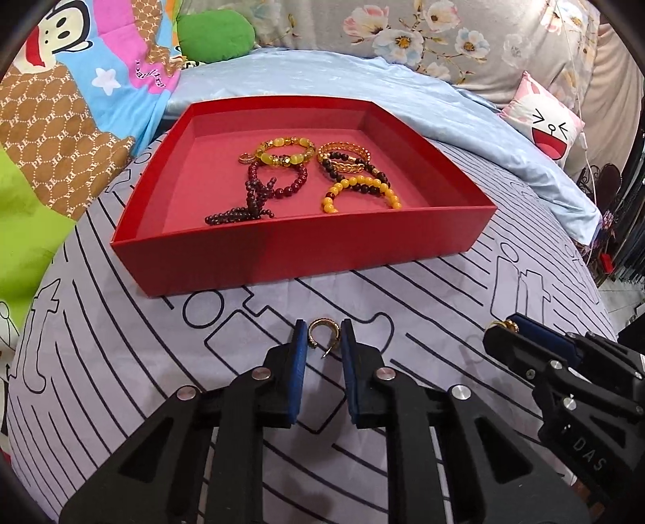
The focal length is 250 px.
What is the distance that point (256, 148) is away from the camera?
0.809 ft

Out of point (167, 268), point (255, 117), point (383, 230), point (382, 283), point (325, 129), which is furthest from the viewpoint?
point (325, 129)

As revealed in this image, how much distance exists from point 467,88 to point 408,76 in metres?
0.37

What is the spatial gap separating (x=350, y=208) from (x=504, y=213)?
8.28 inches

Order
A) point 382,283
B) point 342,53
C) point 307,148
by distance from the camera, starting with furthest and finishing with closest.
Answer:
point 342,53
point 307,148
point 382,283

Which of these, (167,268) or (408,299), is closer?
(167,268)

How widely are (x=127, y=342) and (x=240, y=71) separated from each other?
0.58 meters

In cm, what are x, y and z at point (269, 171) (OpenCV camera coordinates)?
(-5.0, -8.5, 21.9)

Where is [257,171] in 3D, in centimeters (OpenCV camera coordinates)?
(-6.1, -8.6, 21.8)

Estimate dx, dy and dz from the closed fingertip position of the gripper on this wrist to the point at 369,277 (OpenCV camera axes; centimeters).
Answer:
(3.0, -2.5, 2.6)

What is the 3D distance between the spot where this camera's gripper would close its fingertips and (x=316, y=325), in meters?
0.003

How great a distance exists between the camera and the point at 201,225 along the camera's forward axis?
0.544 feet

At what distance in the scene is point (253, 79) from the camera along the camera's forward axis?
362mm

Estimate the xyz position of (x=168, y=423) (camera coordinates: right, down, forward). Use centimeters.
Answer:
(-4.7, 5.0, 5.3)

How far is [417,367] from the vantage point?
122mm

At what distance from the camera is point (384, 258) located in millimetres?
156

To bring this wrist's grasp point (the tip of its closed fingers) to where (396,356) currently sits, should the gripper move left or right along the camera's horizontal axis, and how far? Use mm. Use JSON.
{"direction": "right", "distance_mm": 41}

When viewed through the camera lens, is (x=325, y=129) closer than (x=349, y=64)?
Yes

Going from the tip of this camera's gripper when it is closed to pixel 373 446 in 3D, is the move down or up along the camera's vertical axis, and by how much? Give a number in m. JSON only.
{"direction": "down", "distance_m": 0.055}

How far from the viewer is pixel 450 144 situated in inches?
13.65

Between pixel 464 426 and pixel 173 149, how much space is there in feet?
0.87

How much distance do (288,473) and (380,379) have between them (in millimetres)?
68

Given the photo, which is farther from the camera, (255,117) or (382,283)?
(255,117)

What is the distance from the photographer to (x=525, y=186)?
34.3 cm

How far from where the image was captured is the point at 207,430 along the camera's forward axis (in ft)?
0.21

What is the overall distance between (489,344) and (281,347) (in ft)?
0.36

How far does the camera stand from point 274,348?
9.8cm
